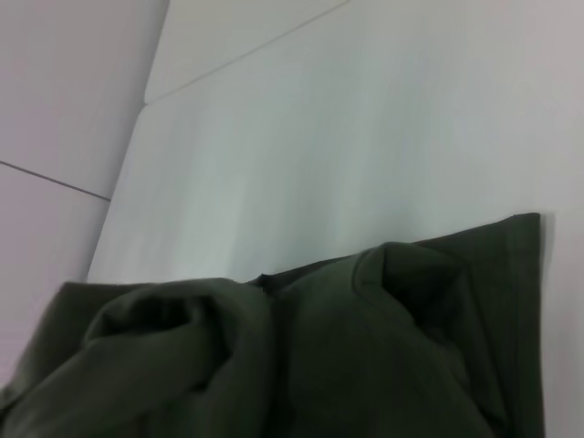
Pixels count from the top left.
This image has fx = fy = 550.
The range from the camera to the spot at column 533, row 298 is 10.9 in.
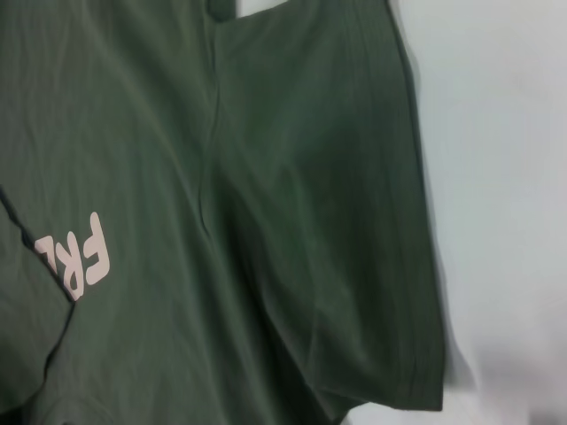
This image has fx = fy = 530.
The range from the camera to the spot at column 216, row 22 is 11.1 in.
